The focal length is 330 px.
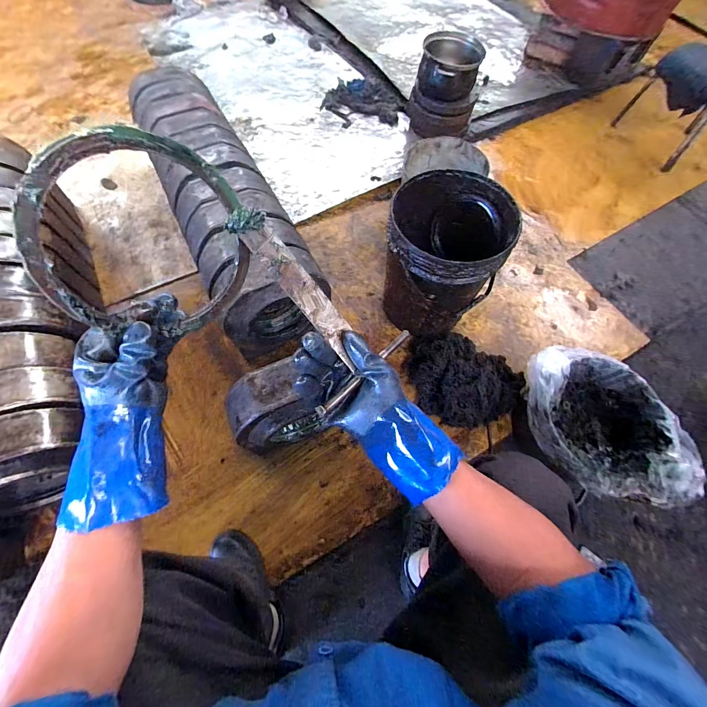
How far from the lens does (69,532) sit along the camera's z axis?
315 millimetres

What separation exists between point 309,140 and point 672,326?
65.78 inches

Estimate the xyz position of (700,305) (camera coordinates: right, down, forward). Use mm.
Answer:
(1274, -176, 1209)

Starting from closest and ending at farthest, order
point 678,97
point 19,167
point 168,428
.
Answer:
point 168,428 < point 19,167 < point 678,97

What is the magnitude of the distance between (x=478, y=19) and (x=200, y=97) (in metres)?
1.656

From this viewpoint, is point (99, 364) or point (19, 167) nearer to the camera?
point (99, 364)

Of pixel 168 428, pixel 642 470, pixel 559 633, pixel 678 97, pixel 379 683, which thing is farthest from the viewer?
pixel 678 97

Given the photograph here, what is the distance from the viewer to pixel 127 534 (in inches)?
13.35

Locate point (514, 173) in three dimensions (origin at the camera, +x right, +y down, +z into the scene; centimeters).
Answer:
(67.5, -75.3, 137.7)

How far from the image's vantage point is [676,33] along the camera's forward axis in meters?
1.595

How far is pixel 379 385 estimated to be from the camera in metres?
0.380

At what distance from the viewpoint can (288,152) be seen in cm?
143.9

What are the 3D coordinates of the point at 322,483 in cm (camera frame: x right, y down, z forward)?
(-8.1, 33.8, 85.5)

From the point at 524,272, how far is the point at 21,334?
1466 mm

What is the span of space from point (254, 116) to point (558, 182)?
1.409 meters

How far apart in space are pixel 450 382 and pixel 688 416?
106.5 centimetres

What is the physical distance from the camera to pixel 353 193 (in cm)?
127.2

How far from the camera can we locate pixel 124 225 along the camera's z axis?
1.244 m

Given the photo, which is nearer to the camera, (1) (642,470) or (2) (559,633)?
(2) (559,633)

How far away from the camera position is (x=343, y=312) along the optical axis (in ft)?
3.624

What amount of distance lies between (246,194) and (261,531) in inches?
33.46

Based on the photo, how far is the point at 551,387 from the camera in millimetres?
803

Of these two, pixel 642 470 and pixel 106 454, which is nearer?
pixel 106 454
